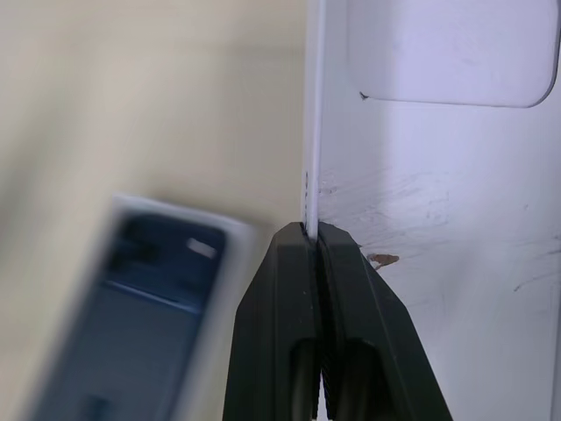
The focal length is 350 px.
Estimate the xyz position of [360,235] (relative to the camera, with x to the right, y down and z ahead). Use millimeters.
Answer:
(26, 8, 108)

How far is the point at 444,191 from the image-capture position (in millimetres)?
112

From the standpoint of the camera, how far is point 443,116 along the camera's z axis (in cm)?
11.8

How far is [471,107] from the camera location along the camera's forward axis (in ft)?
0.389

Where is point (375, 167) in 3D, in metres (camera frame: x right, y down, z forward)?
(0.033, -0.014, 0.113)

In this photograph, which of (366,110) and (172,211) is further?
(172,211)

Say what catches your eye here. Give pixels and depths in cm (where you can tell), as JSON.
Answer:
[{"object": "phone", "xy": [131, 297]}, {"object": "lid", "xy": [437, 192], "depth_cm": 11.2}]

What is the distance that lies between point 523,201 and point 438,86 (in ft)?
0.156

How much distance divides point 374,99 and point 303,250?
7.0 cm

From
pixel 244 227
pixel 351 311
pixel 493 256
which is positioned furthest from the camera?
pixel 244 227

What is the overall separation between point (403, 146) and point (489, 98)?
36mm

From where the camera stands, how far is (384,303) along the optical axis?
0.213ft

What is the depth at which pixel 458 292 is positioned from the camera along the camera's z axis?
0.108 m

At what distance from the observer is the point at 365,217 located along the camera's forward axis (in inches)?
4.30

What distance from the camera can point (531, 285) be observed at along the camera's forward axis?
10.6 cm

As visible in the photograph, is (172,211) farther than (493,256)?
Yes

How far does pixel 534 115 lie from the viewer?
11.8cm
